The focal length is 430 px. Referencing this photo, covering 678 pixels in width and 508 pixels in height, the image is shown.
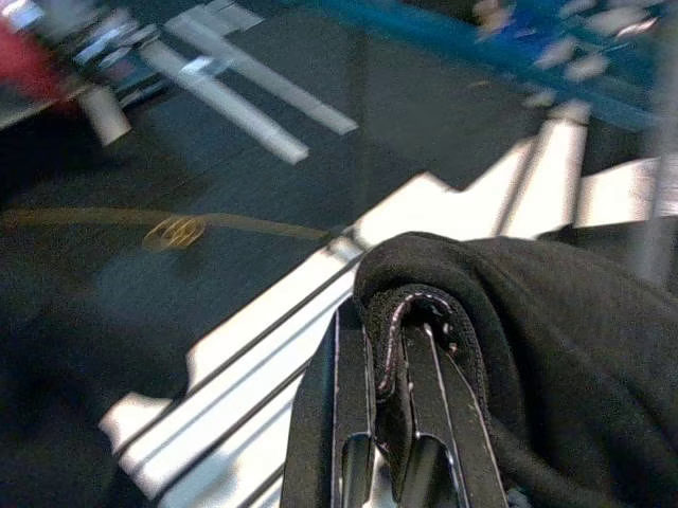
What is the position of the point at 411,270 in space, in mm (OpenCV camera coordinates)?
(15, 4, 90)

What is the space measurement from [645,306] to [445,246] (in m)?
0.055

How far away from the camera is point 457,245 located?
0.101 metres

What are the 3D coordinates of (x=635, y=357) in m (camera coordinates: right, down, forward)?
(0.069, 0.025, 0.099)

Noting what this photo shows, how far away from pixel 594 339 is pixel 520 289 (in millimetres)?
22

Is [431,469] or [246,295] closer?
[431,469]

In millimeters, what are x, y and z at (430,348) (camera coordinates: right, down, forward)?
(16, 18, 78)

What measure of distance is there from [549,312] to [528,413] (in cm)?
2.3

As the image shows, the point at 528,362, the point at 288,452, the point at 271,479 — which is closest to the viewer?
the point at 288,452

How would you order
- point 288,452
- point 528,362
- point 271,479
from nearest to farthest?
point 288,452
point 528,362
point 271,479

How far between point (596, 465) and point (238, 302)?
919 mm

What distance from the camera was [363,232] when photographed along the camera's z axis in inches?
43.09

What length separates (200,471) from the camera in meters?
0.794

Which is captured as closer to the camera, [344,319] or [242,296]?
[344,319]

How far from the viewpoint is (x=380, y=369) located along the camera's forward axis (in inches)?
3.03

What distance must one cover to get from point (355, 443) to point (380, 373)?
0.014 meters

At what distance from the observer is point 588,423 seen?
0.091 m

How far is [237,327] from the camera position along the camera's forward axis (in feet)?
3.087

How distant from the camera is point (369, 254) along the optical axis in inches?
3.88

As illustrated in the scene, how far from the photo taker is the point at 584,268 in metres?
0.112

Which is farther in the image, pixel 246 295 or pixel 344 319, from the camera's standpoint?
pixel 246 295

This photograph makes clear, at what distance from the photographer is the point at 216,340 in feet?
3.027

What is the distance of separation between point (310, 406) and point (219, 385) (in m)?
0.880
